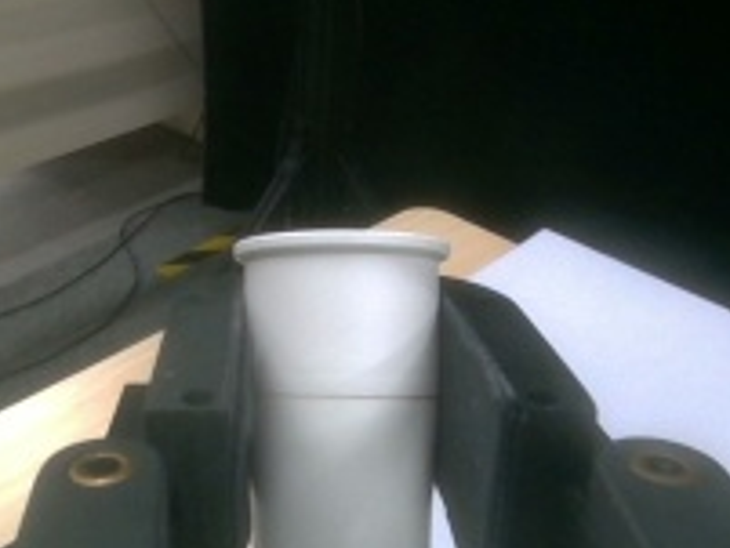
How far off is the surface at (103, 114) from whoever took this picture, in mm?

Roughly 1565 mm.

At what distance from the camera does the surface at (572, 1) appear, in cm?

It's roughly 97.1 cm from the lens.

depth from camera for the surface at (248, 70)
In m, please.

It's 1.461 m away.

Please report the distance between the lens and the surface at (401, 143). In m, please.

1.309 m.

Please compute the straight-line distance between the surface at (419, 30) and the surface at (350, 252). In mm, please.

1187 mm

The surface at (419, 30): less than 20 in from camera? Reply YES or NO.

NO

